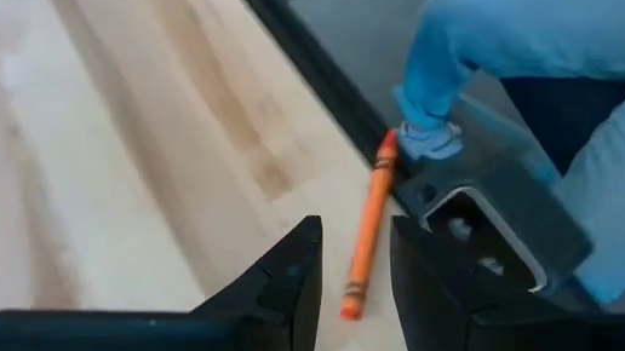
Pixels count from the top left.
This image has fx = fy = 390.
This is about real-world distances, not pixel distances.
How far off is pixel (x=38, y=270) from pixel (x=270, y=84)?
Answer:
0.135 meters
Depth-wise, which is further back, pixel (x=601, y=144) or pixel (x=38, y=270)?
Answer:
pixel (x=601, y=144)
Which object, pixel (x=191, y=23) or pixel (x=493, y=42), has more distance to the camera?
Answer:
pixel (x=493, y=42)
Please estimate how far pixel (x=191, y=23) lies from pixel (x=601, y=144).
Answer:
0.560 meters
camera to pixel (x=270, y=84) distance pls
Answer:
0.211 meters
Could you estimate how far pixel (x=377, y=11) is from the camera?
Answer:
1.277 meters
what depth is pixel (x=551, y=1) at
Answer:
0.538 meters
